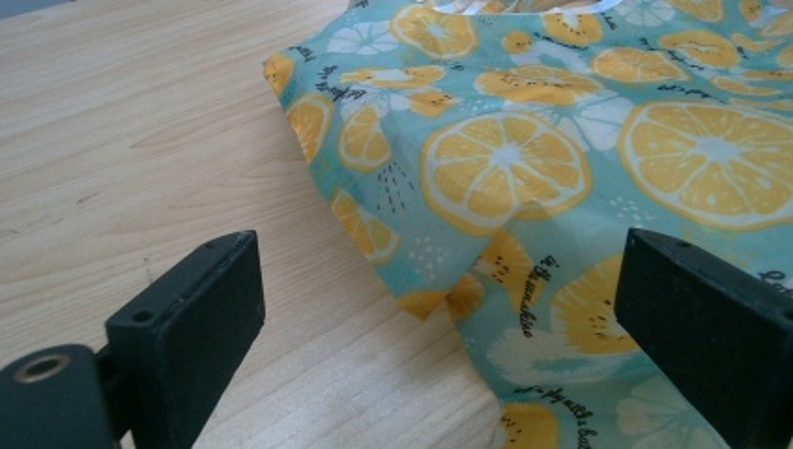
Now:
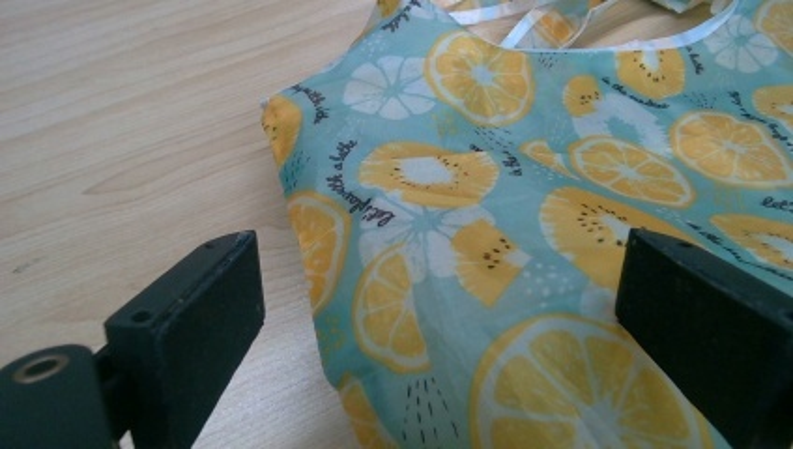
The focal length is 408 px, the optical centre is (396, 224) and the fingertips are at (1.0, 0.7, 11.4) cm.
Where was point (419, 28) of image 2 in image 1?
[384, 4]
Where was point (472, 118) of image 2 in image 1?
[429, 54]
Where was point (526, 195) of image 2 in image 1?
[466, 77]
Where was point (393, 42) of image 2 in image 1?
[365, 13]
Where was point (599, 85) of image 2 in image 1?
[531, 36]
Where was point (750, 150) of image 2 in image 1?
[651, 64]
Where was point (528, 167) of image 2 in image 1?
[469, 68]
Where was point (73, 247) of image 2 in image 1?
[123, 183]
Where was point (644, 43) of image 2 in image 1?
[564, 10]
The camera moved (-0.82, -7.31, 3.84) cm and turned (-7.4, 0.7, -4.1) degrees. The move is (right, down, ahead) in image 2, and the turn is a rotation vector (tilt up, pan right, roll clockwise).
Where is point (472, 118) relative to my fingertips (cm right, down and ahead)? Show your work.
In image 1: (429, 54)
Lens distortion: small
Corrected for the turn = (429, 54) rotated by (7.4, -0.7, 4.1) degrees = (441, -9)
Shift in y = -9 − 118 = -127 px
Pixels from centre = -9 − 224 = -233 px
Depth = (focal length × move down − pixels from centre × move ahead) ÷ shift = (408 × (-7.31) − (-233) × 3.84) ÷ (-127) = (-2982.48 − (-894.72)) ÷ (-127) = -2087.76 ÷ (-127) = 16.4 cm
Right of the camera = (x − centre x) × depth ÷ focal length = (472 − 396) × 16.4 ÷ 408 = 3.1 cm
Down from the camera = (y − centre y) × depth ÷ focal length = (118 − 224) × 16.4 ÷ 408 = -4.3 cm
From the fingertips = (right, down, depth) − fingertips = (3.1, -4.3, 16.4) − (1.0, 0.7, 11.4) = (2.1, -5.0, 5.0) cm
Would closing now pinch that exact spot? no
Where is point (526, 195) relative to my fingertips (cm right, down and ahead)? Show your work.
In image 1: (466, 77)
Lens distortion: small
Corrected for the turn = (466, 77) rotated by (7.4, -0.7, 4.1) degrees = (478, 20)
Shift in y = 20 − 195 = -175 px
Pixels from centre = 20 − 224 = -204 px
Depth = (focal length × move down − pixels from centre × move ahead) ÷ shift = (408 × (-7.31) − (-204) × 3.84) ÷ (-175) = (-2982.48 − (-783.36)) ÷ (-175) = -2199.12 ÷ (-175) = 12.6 cm
Right of the camera = (x − centre x) × depth ÷ focal length = (526 − 396) × 12.6 ÷ 408 = 4.0 cm
Down from the camera = (y − centre y) × depth ÷ focal length = (195 − 224) × 12.6 ÷ 408 = -0.9 cm
From the fingertips = (right, down, depth) − fingertips = (4.0, -0.9, 12.6) − (1.0, 0.7, 11.4) = (3.0, -1.6, 1.2) cm
Would closing now pinch that exact spot? no
